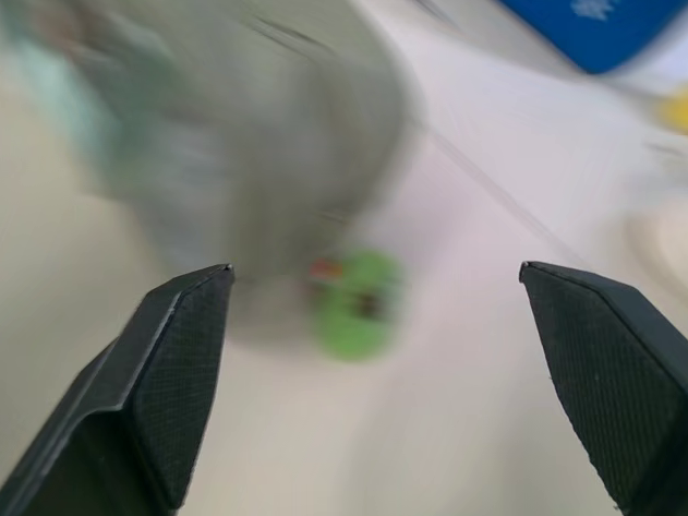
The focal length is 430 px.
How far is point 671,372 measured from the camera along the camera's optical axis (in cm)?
5.9

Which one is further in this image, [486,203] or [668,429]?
[486,203]

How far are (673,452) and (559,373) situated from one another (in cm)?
2.5

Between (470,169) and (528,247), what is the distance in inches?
3.03

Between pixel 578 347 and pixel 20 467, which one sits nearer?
pixel 20 467

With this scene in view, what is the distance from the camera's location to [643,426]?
0.206 ft

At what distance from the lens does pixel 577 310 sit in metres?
0.080

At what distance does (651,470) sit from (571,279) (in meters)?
0.034

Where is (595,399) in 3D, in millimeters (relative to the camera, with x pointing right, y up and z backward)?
(43, -24, -74)

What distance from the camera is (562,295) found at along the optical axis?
0.086 metres

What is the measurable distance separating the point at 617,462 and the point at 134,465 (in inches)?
2.90

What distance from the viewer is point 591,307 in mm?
76

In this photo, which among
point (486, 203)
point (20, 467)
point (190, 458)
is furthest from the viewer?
point (486, 203)

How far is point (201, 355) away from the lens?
0.079 metres

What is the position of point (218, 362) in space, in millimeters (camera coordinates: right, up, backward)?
(-26, -22, -90)

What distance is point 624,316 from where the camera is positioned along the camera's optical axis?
6.9 centimetres

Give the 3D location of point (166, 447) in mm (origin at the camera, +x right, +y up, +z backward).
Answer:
(-27, -29, -64)

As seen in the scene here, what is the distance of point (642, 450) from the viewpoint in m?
0.063

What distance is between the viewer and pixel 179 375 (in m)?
0.069

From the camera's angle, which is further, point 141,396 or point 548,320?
point 548,320

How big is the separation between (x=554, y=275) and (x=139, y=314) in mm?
80

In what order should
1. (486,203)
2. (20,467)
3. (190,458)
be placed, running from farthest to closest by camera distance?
(486,203) > (190,458) > (20,467)
